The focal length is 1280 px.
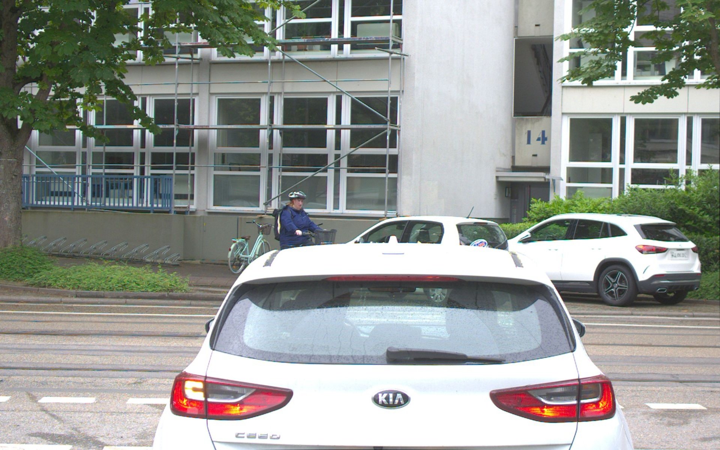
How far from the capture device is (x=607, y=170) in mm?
38537

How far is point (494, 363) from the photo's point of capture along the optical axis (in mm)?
4307

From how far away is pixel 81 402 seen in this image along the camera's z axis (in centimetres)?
1029

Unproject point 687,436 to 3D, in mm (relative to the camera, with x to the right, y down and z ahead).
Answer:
(2443, 1587, 9510)

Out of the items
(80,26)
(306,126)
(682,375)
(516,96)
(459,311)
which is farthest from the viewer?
(516,96)

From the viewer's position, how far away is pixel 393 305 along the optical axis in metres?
4.48

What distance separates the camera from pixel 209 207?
32.4 meters

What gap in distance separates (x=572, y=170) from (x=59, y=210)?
13976mm

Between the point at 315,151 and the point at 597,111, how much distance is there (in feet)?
29.0

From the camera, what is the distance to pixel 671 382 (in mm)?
12207

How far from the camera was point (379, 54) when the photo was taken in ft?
100

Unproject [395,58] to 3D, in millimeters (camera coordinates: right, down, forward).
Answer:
(902, -3787, 30253)

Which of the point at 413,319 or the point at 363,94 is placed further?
the point at 363,94

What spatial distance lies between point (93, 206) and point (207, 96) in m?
4.38

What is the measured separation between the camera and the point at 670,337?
53.2 feet

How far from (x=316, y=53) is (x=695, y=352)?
18.4 m

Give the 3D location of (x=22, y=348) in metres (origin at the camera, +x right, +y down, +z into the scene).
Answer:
(-3.48, 1.32, 13.36)

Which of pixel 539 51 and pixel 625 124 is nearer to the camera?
pixel 625 124

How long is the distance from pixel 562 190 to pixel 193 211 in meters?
10.4

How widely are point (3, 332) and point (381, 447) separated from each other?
11508mm

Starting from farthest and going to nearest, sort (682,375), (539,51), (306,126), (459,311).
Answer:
(539,51) → (306,126) → (682,375) → (459,311)

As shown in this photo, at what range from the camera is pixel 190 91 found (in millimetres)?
32481

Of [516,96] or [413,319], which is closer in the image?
[413,319]
